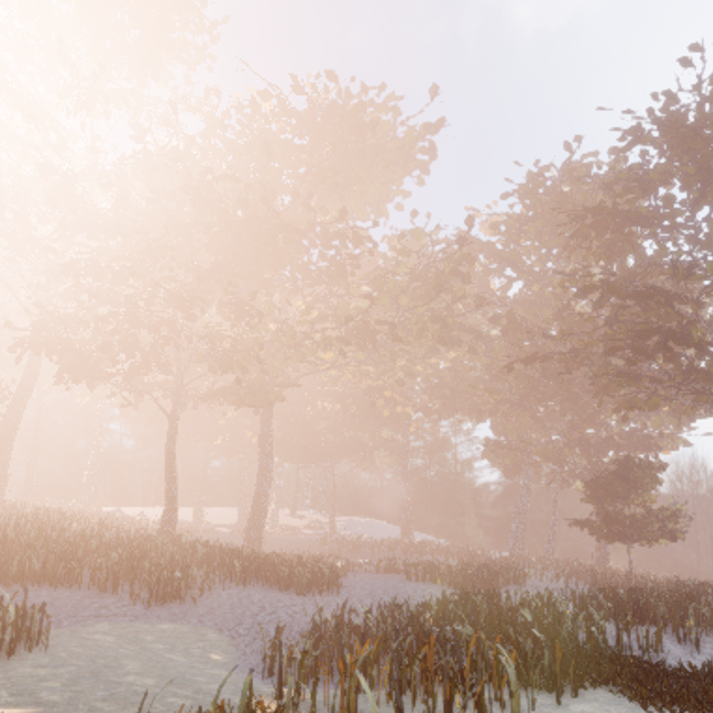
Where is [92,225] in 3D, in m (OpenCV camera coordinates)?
(-14.46, -7.10, 31.67)

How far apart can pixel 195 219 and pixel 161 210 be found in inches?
78.3

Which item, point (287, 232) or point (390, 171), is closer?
point (287, 232)

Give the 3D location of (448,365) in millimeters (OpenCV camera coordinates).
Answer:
(7676, 954, 53544)

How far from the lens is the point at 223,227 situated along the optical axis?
34263 millimetres

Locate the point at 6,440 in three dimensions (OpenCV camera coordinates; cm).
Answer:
(-2368, 567, 3770)

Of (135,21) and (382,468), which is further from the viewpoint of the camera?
(382,468)

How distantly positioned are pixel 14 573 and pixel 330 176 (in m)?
34.3

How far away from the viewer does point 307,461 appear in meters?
67.3

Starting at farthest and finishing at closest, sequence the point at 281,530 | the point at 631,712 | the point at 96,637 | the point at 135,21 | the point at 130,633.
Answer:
the point at 281,530, the point at 135,21, the point at 130,633, the point at 96,637, the point at 631,712

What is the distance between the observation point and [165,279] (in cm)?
3142

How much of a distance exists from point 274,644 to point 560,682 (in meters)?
5.96

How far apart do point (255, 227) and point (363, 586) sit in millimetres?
20010

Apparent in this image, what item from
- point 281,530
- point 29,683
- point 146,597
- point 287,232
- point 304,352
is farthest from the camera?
point 281,530

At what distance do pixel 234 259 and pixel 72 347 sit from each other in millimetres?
10455

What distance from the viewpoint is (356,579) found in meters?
33.4

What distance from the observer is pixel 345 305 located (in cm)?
4226

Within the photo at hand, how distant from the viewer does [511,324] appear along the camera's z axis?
4583 centimetres

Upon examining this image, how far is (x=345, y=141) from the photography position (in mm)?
44014

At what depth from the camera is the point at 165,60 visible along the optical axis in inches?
1840

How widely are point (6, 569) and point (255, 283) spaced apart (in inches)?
978

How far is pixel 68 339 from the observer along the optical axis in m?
30.6

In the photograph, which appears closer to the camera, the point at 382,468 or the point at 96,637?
the point at 96,637
